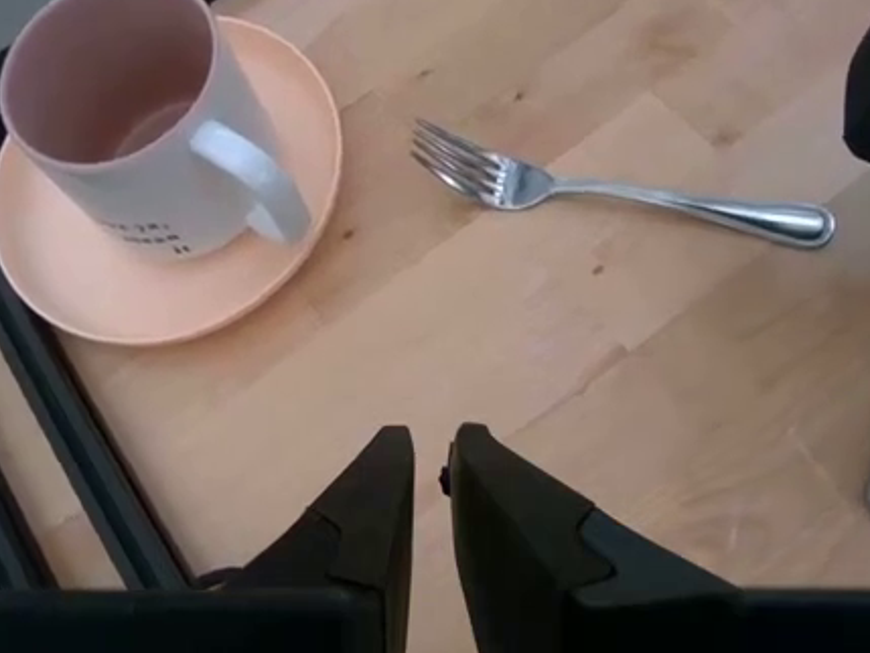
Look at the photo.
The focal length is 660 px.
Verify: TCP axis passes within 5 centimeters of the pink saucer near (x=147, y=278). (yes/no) no
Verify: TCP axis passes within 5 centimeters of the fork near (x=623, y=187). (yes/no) no
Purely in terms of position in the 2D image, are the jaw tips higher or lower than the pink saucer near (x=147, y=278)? lower
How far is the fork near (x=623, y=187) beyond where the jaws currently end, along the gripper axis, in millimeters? 215
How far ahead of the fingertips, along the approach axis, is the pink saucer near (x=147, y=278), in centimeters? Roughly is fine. 22
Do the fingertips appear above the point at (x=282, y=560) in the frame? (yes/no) yes
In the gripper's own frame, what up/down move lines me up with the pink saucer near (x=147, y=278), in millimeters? 25 down
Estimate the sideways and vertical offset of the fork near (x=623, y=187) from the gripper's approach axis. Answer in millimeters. 111 right, 21 up
